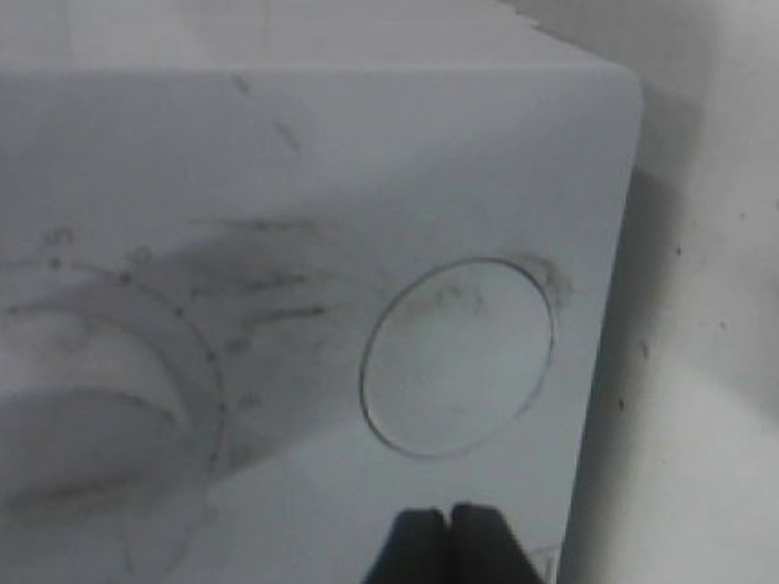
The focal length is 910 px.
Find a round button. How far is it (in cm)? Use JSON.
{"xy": [457, 356], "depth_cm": 15.1}
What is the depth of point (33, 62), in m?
0.108
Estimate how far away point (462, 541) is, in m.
0.105
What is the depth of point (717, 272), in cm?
15.6
